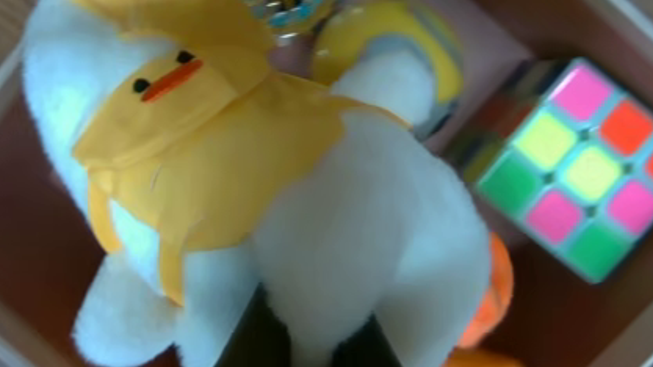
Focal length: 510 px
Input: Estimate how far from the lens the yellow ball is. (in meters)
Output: 0.181
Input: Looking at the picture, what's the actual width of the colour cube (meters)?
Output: 0.072
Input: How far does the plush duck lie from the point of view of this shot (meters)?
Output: 0.099
